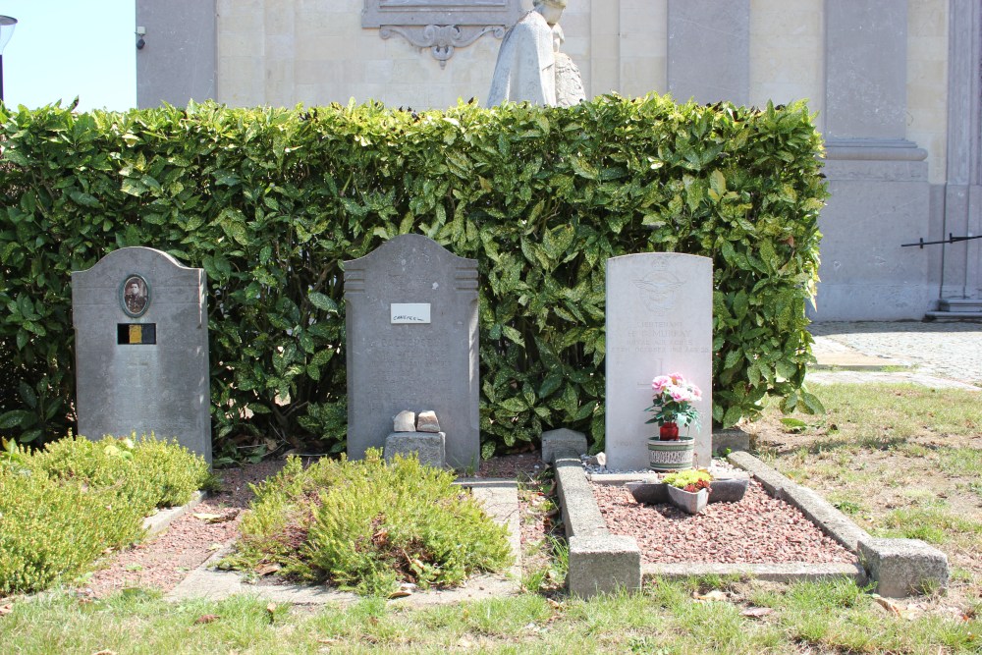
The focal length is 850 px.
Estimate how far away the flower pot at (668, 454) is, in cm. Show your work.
Opposite edges: (648, 454), (695, 454)
Actual span: about 32.0 cm
Span in the image = 695 - 648 = 47 px
Distance from the camera = focal length * actual span / span in the image = 850 * 32.0 / 47 = 578.7 cm
